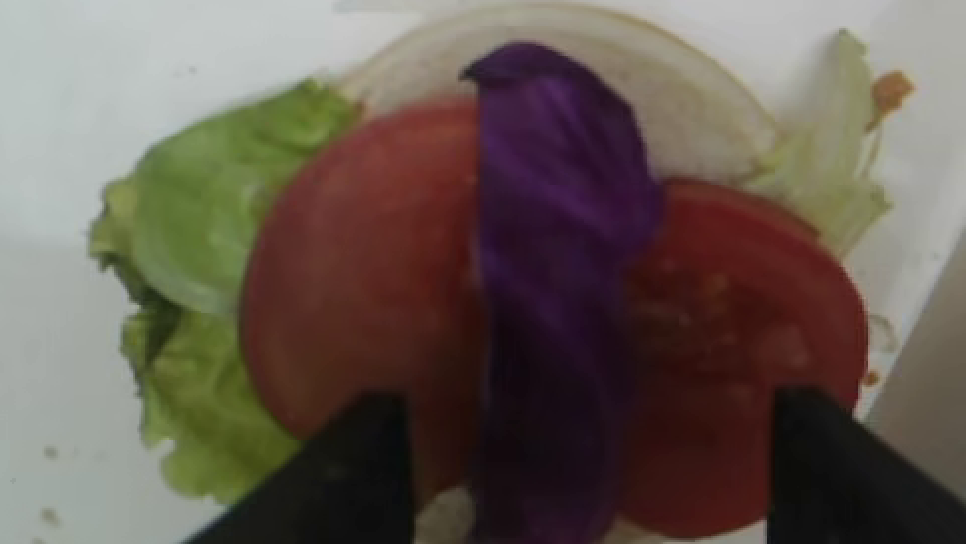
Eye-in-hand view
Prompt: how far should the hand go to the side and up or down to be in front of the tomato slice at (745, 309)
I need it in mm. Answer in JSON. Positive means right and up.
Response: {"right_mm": 22, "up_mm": 10}

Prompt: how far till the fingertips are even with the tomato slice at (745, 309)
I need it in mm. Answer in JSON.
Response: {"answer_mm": 22}

